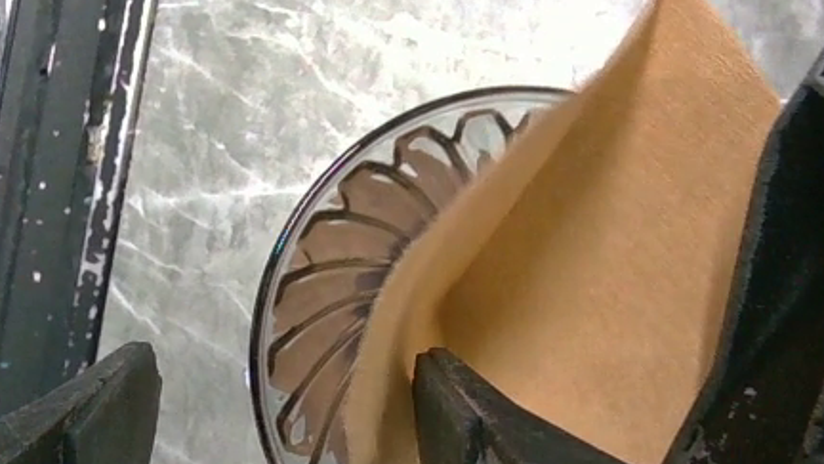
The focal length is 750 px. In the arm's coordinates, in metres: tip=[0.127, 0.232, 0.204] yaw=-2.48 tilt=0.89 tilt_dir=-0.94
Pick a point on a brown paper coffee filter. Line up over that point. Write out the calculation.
Brown paper coffee filter: pixel (573, 274)
Going straight down, the gripper lands at: (290, 311)
Error right in the picture ≈ 0.057 m
Error up in the picture ≈ 0.016 m
Picture right, in the arm's axes = (cos(yaw), sin(yaw)) = (cos(-2.48), sin(-2.48)) = (-0.789, -0.614)
Picture up, in the arm's axes = (-sin(yaw), cos(yaw)) = (0.614, -0.789)
Move = error right × picture right + error up × picture up = 0.057 × (-0.789, -0.614) + 0.016 × (0.614, -0.789) = (-0.035, -0.048) m
New position = tip + move = (0.127, 0.232) + (-0.035, -0.048) = (0.092, 0.184) m
Distance to move = √((-0.035)² + (-0.048)²) = 0.059 m
Already lined up (within 0.02 m)? 0.059 ≥ 0.02, so no
